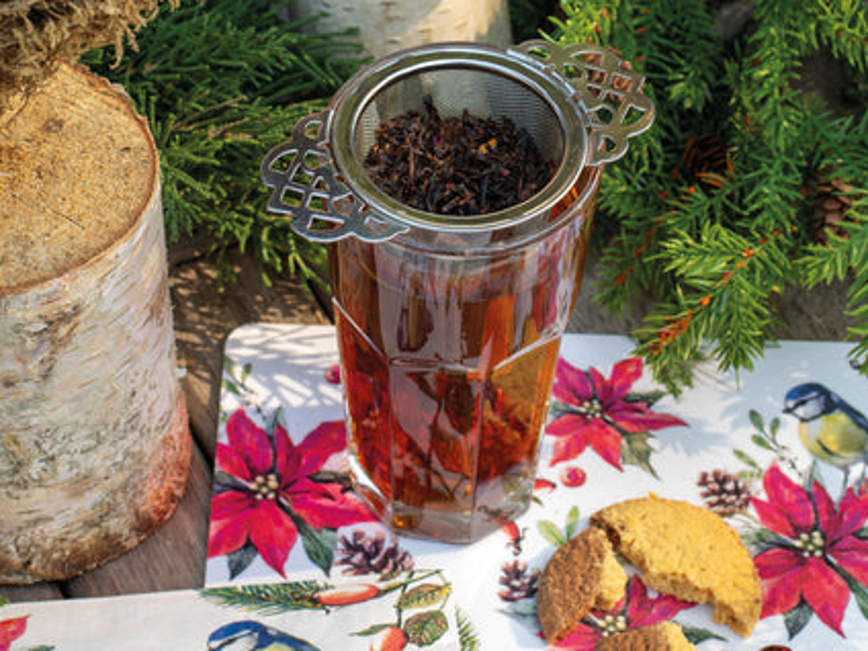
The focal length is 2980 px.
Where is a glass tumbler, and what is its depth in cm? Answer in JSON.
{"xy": [457, 275], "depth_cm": 82.7}
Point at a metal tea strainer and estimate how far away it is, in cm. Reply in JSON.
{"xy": [455, 80], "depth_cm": 86.6}
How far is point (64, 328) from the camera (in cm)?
81.9
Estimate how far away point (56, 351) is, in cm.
82.4
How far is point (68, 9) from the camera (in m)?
0.783
